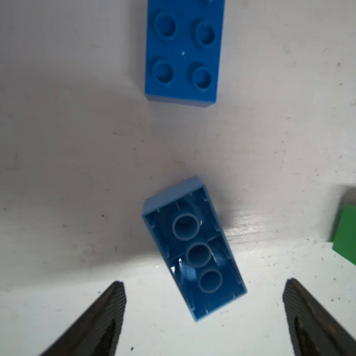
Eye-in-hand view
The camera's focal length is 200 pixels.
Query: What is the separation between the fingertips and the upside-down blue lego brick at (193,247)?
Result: That's about 0.019m.
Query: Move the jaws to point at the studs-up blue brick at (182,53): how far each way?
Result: 0.008m to the left and 0.093m up, roughly.
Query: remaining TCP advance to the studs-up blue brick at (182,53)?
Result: 0.037m.
